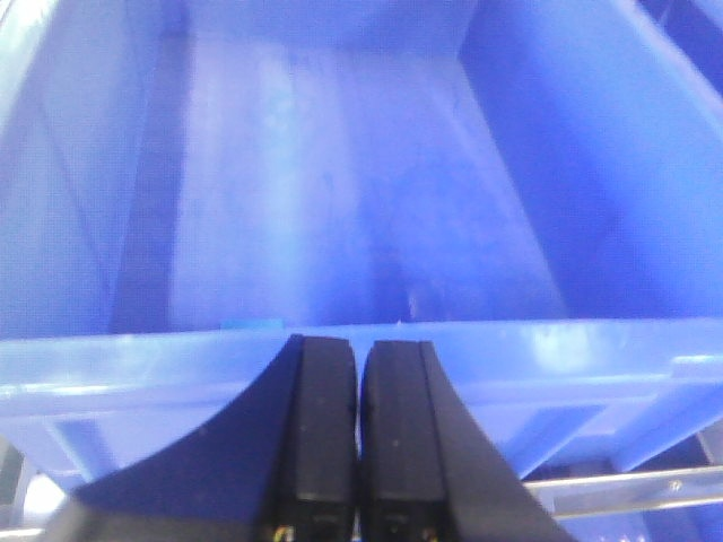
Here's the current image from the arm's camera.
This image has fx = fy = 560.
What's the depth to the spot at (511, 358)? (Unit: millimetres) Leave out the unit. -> 169
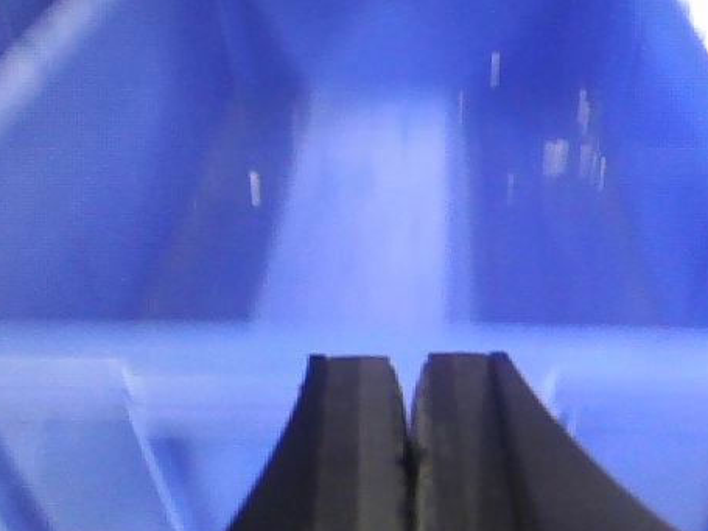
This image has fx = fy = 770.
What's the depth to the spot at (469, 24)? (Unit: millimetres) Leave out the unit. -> 631
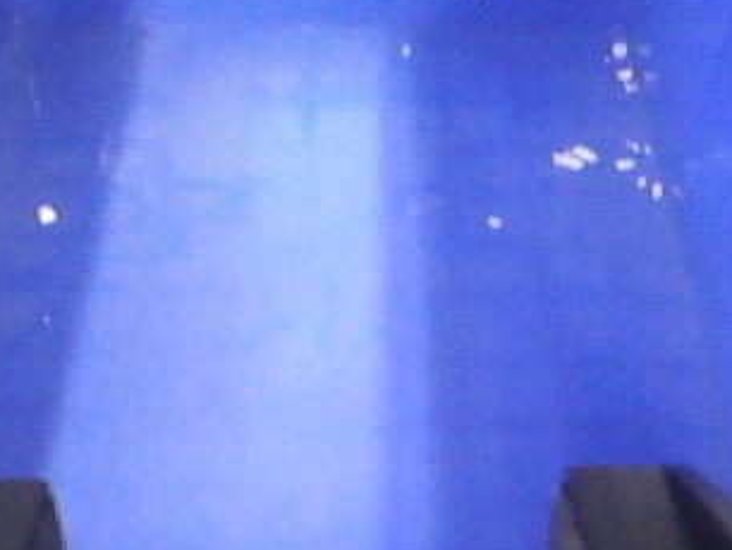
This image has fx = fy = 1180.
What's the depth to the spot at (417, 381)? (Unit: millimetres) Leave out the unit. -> 448
